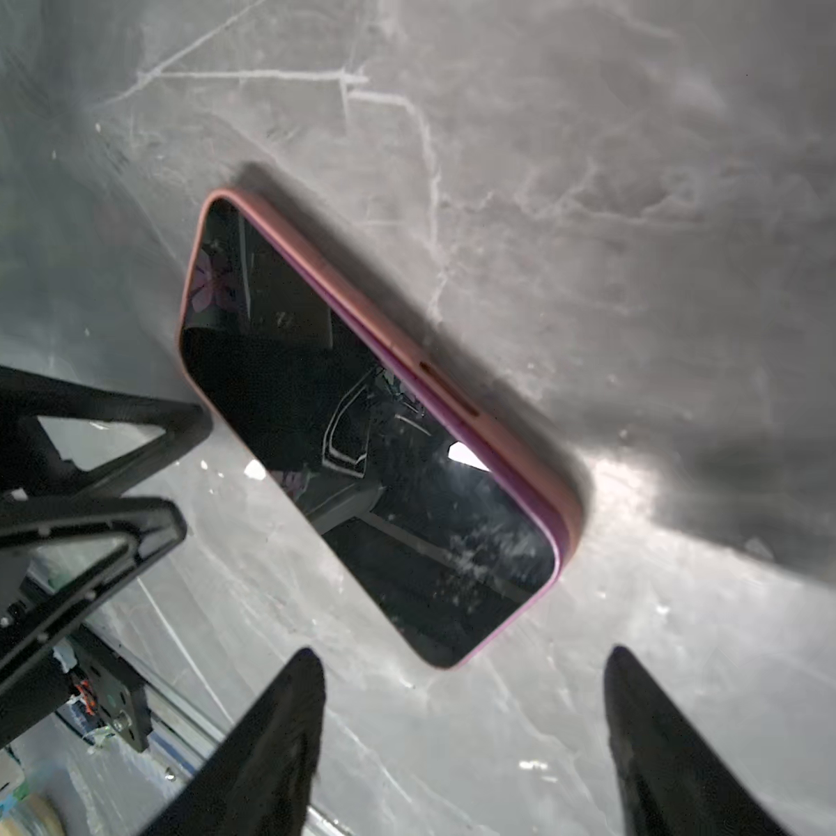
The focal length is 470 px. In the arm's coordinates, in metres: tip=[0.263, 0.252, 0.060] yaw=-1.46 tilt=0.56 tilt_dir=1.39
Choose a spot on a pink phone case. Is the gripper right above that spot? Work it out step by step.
Pink phone case: at (527, 477)
Spot straight below the gripper: (520, 569)
Gap right in the image ≈ -0.001 m
Gap up in the image ≈ 0.023 m
Image right, in the arm's axes = (cos(yaw), sin(yaw)) = (cos(-1.46), sin(-1.46)) = (0.111, -0.994)
Image up, in the arm's axes = (-sin(yaw), cos(yaw)) = (0.994, 0.111)
Move = gap right * image right + gap up * image up = -0.001 * (0.111, -0.994) + 0.023 * (0.994, 0.111) = (0.023, 0.004) m
Target = tip + move = (0.263, 0.252) + (0.023, 0.004) = (0.286, 0.256) m
Length of the move = sqrt(0.023^2 + 0.004^2) = 0.023 m
Lined up (within 0.02 m)? 0.023 >= 0.02, so no
